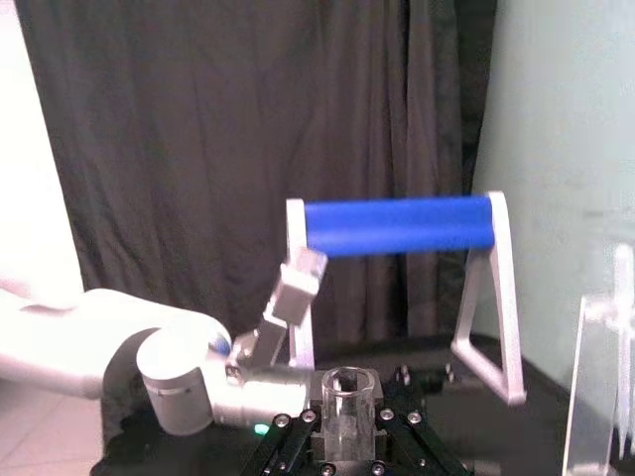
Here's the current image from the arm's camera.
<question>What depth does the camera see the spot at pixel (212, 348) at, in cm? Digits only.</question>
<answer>35.0</answer>
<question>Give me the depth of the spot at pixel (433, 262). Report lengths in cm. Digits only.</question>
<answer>85.9</answer>
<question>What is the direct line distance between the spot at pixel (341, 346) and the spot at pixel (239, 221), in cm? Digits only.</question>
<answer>60.8</answer>
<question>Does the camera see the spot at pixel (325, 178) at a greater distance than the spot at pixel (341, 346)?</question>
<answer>yes</answer>
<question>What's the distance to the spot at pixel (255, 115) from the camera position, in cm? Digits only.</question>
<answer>113.1</answer>
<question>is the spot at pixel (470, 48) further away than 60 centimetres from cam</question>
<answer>yes</answer>
